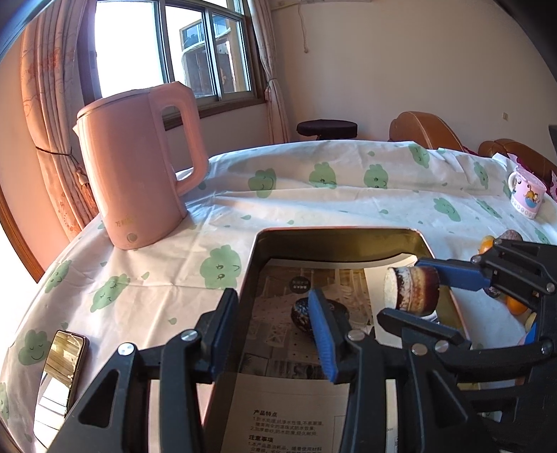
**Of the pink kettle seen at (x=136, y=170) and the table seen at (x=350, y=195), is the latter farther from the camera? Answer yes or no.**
yes

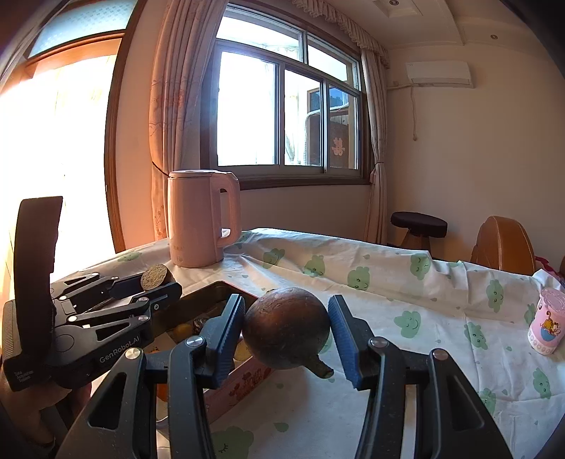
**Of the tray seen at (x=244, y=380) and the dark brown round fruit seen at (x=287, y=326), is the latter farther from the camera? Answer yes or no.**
no

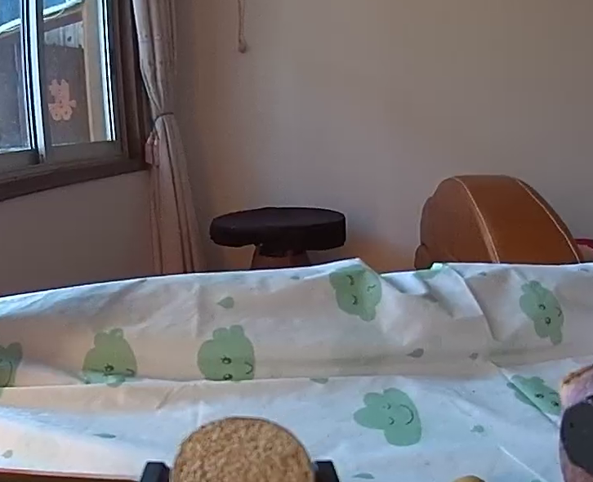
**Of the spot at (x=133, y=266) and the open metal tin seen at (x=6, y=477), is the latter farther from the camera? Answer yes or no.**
no

